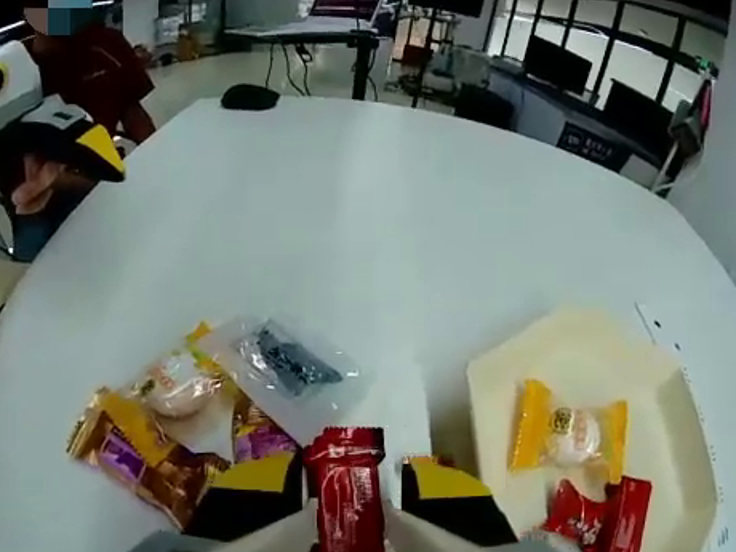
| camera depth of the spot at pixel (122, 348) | 14.9 centimeters. |
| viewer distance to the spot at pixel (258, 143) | 35.5 centimeters. |
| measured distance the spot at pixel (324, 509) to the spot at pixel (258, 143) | 36.9 centimeters. |
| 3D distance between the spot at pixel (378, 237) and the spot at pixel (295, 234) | 6.1 centimeters. |
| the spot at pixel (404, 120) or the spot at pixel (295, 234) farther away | The spot at pixel (404, 120). |
